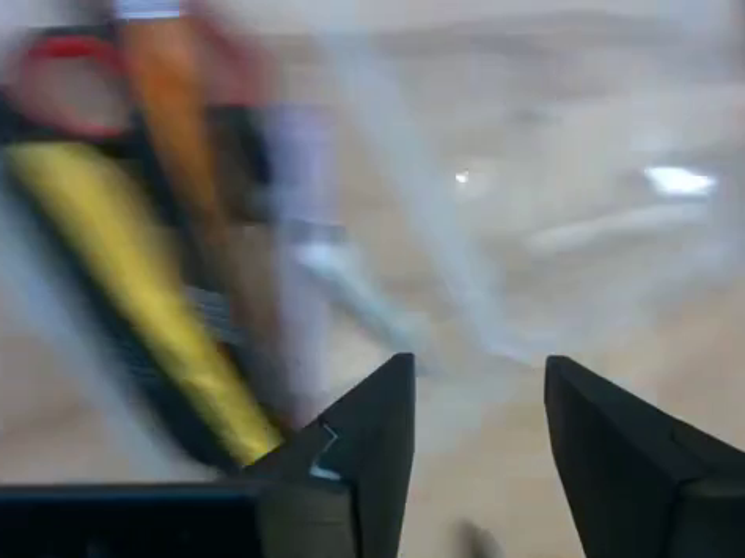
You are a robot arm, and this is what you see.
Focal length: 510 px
For someone facing the camera, would it be right to tell them the red scissors handle at pixel <69, 63> is on their right compared to the orange pen at pixel <187, 157>? Return JSON.
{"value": "yes"}

Looking through the camera, which side of the orange pen at pixel <187, 157> does the red scissors handle at pixel <69, 63> not sit on, right or left? Return JSON.
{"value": "right"}

Would the yellow pen at pixel <140, 299> be in the half of this photo touching the neighbouring image if the neighbour went on the right? Return JSON.
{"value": "no"}

Hand placement for shoving the yellow pen at pixel <140, 299> toward the gripper: left or right side of it, from the camera's view? Return JSON.
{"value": "left"}

